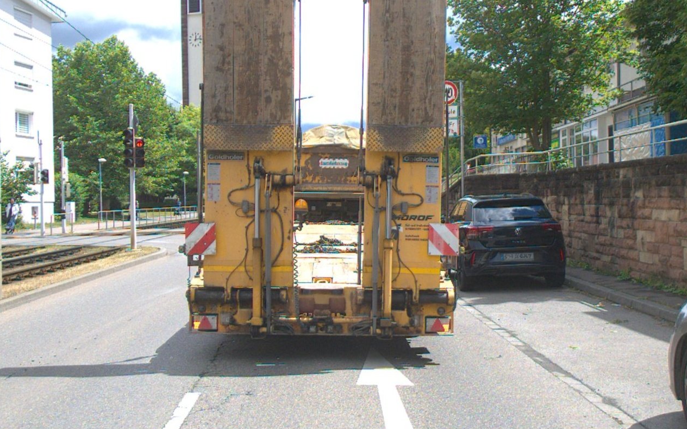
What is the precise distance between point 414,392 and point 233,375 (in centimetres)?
160

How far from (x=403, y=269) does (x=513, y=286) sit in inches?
288

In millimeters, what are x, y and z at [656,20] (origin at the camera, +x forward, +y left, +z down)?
(19569, -7002, -4150)

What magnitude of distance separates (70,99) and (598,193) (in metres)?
53.1

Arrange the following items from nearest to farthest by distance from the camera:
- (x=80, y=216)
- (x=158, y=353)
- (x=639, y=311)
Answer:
(x=158, y=353) < (x=639, y=311) < (x=80, y=216)

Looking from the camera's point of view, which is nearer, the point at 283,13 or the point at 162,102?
the point at 283,13

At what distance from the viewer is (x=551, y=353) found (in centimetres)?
893

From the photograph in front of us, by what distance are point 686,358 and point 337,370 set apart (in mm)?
3137

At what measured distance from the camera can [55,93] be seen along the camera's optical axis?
209 feet

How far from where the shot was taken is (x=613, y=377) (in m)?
7.56

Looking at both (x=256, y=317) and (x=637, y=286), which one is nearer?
(x=256, y=317)

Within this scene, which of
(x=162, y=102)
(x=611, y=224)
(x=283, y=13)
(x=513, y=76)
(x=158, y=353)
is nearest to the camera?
(x=283, y=13)

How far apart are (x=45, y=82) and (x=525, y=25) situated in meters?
38.2

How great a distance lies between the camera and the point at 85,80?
65.2 metres

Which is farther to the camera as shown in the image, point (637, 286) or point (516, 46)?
point (516, 46)

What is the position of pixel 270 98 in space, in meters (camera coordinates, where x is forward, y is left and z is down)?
(8.04, 0.67, -1.02)

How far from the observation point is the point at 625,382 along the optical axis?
7437mm

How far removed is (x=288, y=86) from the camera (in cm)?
805

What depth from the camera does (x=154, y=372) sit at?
7.79 m

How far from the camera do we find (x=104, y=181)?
6442 centimetres

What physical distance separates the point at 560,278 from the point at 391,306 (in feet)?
24.3

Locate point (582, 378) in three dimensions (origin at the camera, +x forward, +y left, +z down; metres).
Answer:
(7.58, -2.06, 1.35)

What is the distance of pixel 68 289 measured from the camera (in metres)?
14.6
